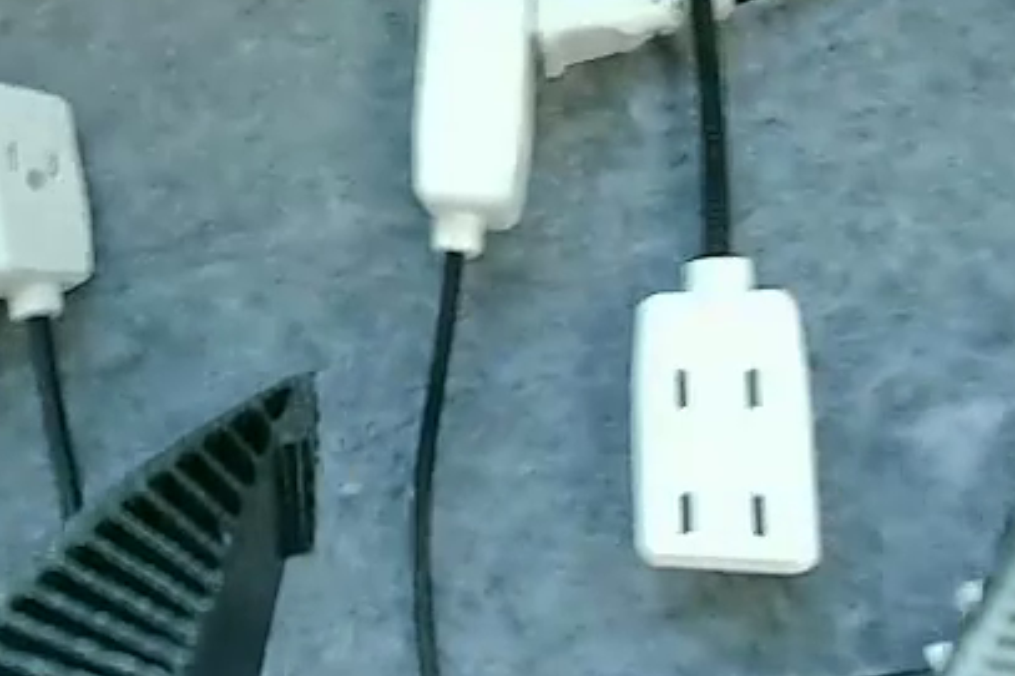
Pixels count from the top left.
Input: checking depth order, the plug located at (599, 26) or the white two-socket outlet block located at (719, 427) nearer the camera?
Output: The white two-socket outlet block.
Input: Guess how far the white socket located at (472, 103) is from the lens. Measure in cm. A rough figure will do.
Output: 24 cm.
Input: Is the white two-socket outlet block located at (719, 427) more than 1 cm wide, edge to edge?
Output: Yes.
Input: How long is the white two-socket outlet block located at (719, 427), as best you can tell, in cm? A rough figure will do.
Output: 6 cm.
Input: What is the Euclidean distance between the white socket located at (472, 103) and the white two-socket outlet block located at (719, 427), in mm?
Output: 84 mm.
